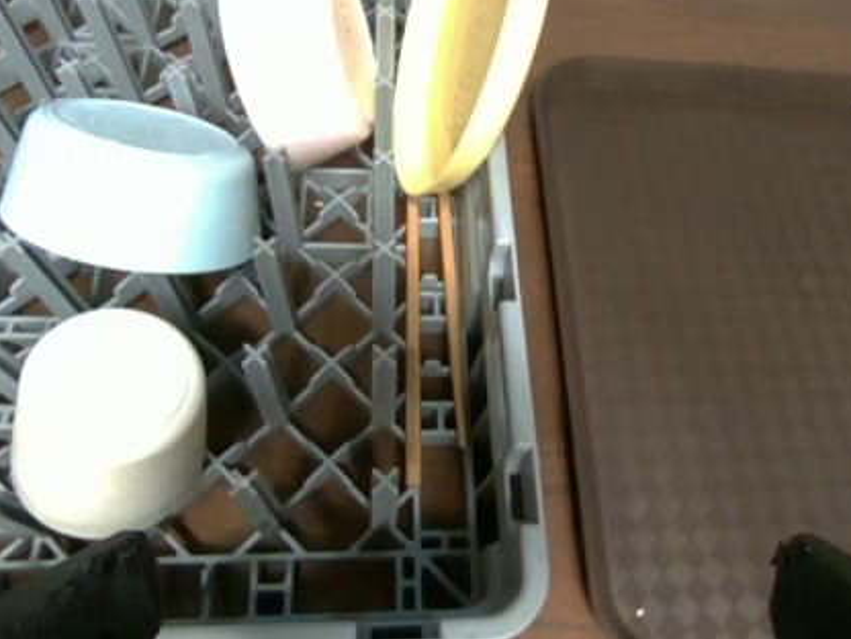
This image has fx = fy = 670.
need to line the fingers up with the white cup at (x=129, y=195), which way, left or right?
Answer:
Left
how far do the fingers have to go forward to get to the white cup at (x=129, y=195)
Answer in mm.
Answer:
204 mm
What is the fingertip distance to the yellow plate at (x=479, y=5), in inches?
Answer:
10.5 in
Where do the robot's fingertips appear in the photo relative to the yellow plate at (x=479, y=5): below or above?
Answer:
Below
